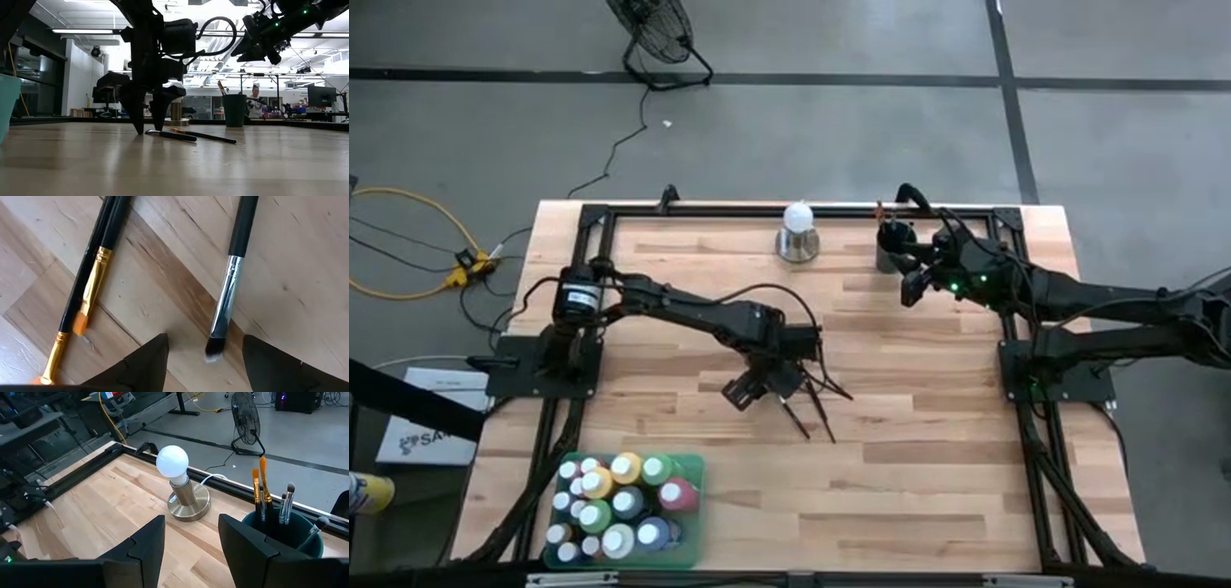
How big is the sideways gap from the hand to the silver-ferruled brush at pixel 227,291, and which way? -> 1.0 centimeters right
